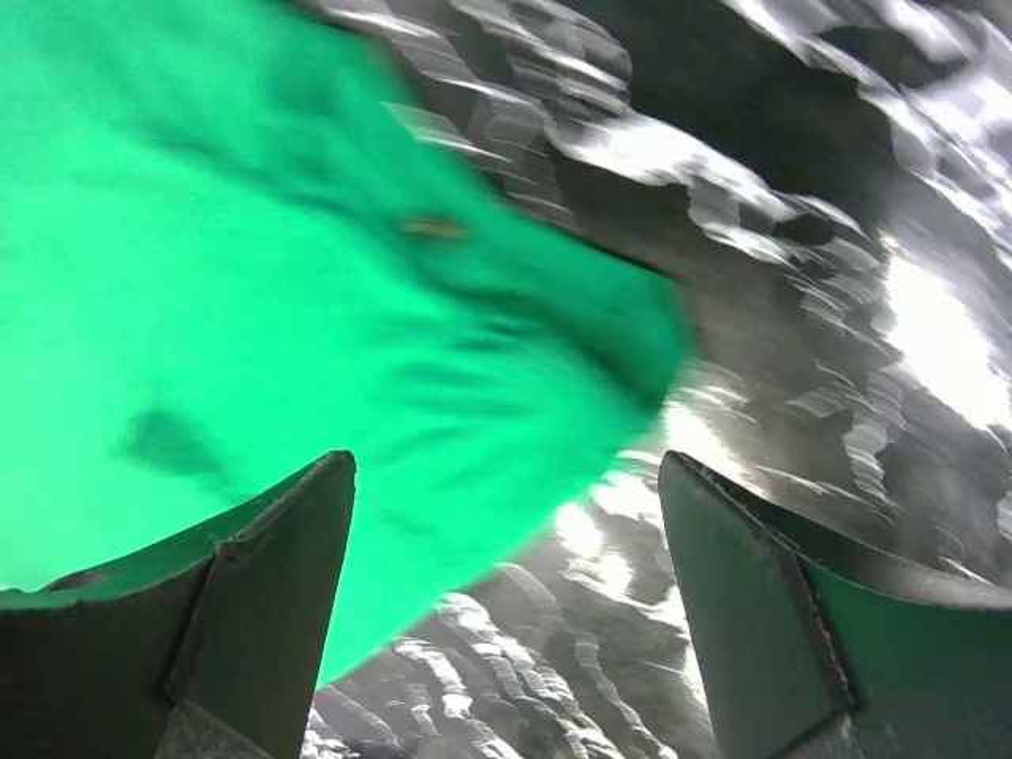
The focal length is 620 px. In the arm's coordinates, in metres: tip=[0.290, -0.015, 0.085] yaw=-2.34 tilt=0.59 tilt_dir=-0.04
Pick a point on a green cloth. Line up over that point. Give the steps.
Green cloth: at (226, 312)
Going straight down, the gripper lands at: (603, 348)
Error right in the image ≈ -0.175 m
Error up in the image ≈ -0.007 m, after correcting for the viewing angle (in raw pixels, the point is above the landing spot)
Image right, in the arm's axes = (cos(yaw), sin(yaw)) = (cos(-2.34), sin(-2.34)) = (-0.696, -0.718)
Image up, in the arm's axes = (-sin(yaw), cos(yaw)) = (0.718, -0.696)
Move = error right × image right + error up × image up = -0.175 × (-0.696, -0.718) + (-0.007) × (0.718, -0.696) = (0.117, 0.131) m
Target = tip + move = (0.290, -0.015) + (0.117, 0.131) = (0.407, 0.116) m
Distance to move = √(0.117² + 0.131²) = 0.176 m
Already lined up (within 0.02 m)? 0.176 ≥ 0.02, so no
